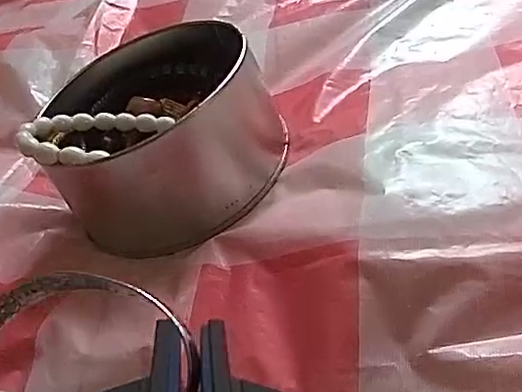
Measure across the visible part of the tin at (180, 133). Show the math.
True size ≈ 8.9 cm
Opposite edges: (61, 194), (268, 90)
Size in pixels = √((268 − 61)² + (194 − 90)²) = 232 px
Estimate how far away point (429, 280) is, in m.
0.164
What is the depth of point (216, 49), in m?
0.260
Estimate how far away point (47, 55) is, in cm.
35.3
